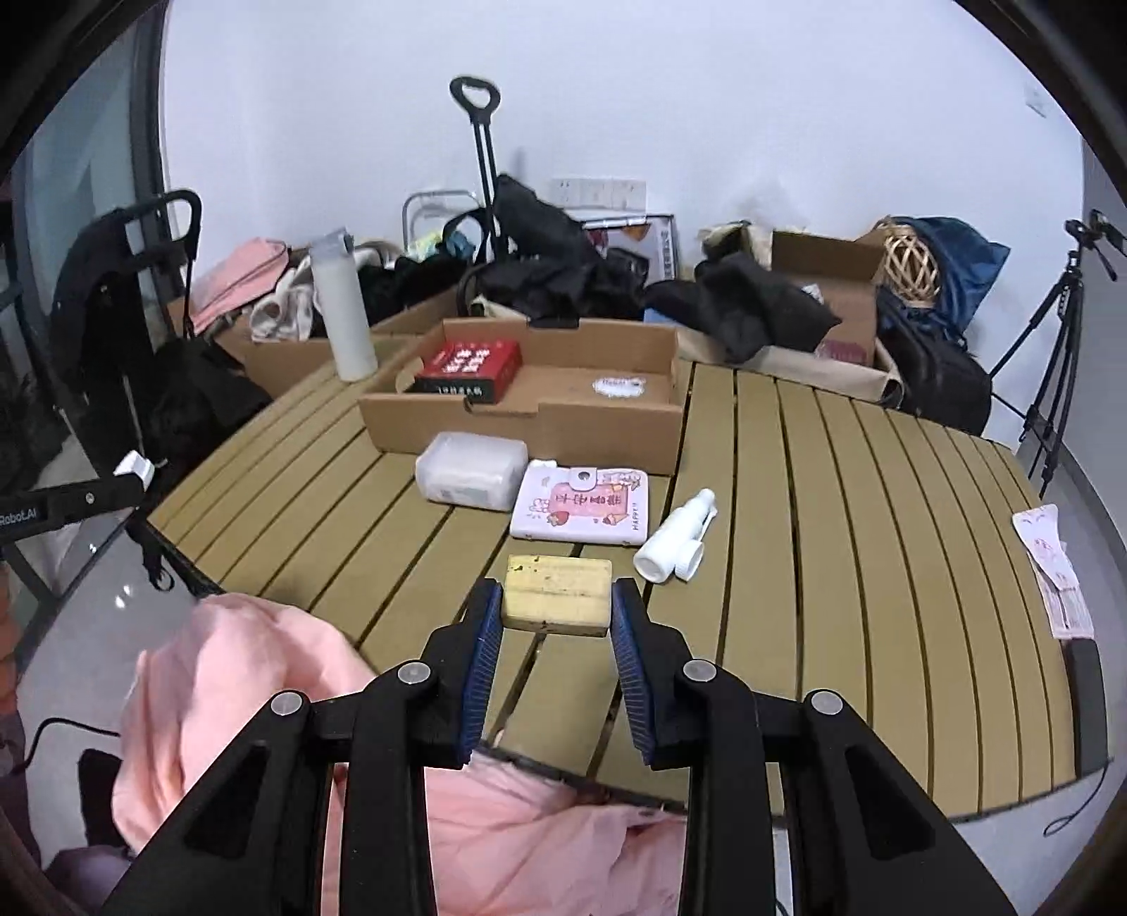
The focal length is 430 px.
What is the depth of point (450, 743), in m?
0.061
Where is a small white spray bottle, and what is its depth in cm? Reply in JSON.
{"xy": [675, 545], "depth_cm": 29.6}
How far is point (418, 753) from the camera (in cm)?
5.9
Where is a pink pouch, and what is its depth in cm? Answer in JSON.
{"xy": [580, 504], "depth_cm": 33.9}
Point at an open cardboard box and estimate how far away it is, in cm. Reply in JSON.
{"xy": [525, 416], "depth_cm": 37.4}
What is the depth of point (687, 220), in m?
0.893
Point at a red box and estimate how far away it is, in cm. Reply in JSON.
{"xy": [469, 365], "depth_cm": 51.0}
